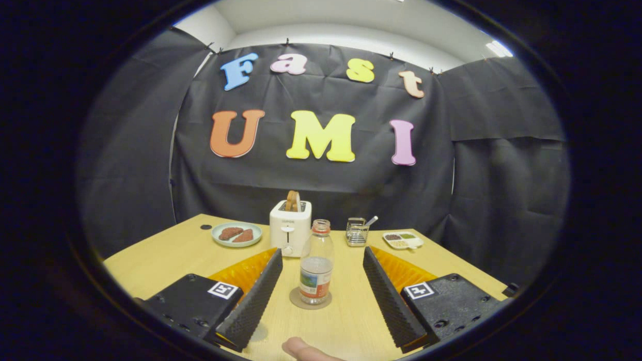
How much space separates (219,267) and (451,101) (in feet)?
5.36

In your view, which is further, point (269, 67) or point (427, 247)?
point (269, 67)

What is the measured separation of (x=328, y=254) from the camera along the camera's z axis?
0.812 ft

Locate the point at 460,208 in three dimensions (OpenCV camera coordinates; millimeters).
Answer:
(908, 202, 804)

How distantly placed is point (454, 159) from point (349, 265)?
1.04m

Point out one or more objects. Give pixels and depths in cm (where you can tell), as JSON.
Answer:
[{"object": "small wire basket", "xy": [357, 232]}, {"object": "green plate", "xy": [237, 234], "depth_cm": 54.8}, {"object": "white toaster", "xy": [290, 228], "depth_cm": 43.9}, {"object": "clear plastic bottle", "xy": [316, 264]}, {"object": "white divided dish", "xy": [402, 240], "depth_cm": 56.8}, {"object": "wooden table", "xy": [163, 262]}]

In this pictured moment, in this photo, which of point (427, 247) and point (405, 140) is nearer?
point (427, 247)

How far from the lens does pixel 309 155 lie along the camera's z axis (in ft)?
2.68

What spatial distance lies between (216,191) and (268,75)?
840 mm

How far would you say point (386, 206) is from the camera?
85.0cm

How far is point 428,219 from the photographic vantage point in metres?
0.88

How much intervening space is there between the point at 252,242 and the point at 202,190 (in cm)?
54.4

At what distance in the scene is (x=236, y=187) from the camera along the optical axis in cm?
79.0

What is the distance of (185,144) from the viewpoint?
75.7 centimetres

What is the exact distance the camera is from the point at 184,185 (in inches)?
30.15

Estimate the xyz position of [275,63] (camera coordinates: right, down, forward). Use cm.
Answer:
(-29.2, -86.2, 80.3)

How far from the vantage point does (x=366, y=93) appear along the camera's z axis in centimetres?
85.7

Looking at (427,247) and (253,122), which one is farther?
(253,122)
